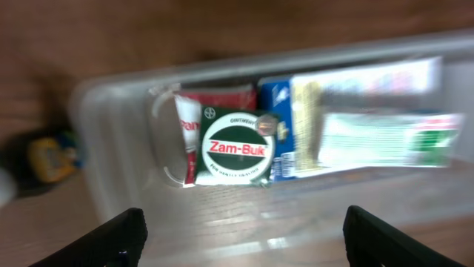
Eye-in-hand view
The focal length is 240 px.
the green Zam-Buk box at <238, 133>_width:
5.8 centimeters
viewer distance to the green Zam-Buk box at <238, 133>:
18.7 centimeters
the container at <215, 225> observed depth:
28.0 centimeters
